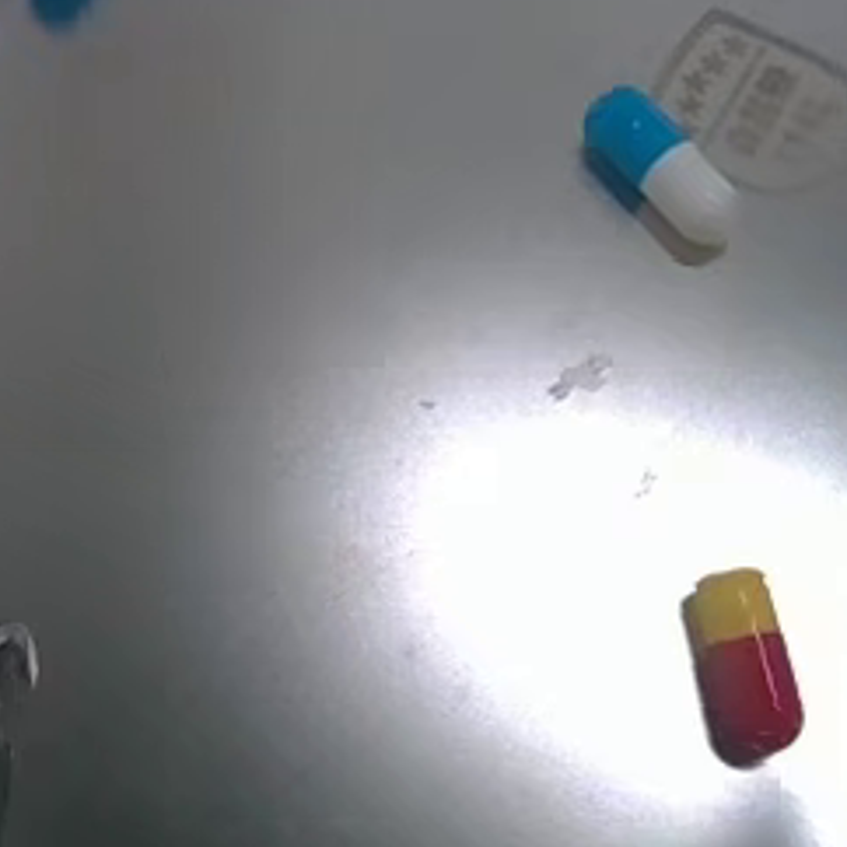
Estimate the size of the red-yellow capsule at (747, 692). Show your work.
Physical span ≈ 1.8 cm
Opposite edges: (714, 576), (766, 758)
Span in the image = √((766 - 714)² + (758 - 576)²) = 189 px
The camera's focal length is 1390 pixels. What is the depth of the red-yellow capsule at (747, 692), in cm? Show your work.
Depth = focal length × physical span / span in the image = 1390 × 1.8 / 189 = 13.2 cm
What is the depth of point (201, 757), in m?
0.135
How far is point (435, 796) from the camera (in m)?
0.133
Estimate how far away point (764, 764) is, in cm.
13.3
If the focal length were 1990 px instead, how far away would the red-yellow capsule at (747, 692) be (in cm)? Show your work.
Depth = focal length × physical span / span in the image = 1990 × 1.8 / 189 = 19.0 cm
